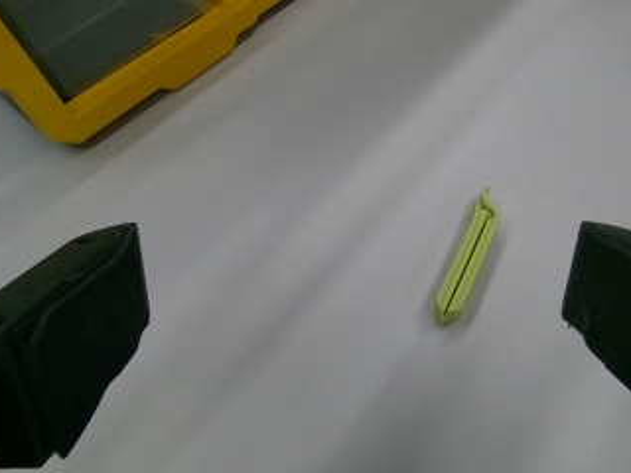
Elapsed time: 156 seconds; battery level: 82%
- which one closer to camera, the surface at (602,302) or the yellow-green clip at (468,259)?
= surface at (602,302)
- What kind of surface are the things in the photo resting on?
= They are resting on a plain, smooth, whitish-grey surface.
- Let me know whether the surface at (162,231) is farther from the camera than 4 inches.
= yes
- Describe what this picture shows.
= A slim yellow-green clip lies on a plain pale surface between two dark gripper fingers, with part of a yellow-framed object at the top left.
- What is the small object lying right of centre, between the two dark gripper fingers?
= It is a yellow-green plastic clip, like the kind used to seal bags.
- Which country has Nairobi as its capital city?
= Nairobi is the capital of Kenya.
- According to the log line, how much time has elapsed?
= 156 seconds
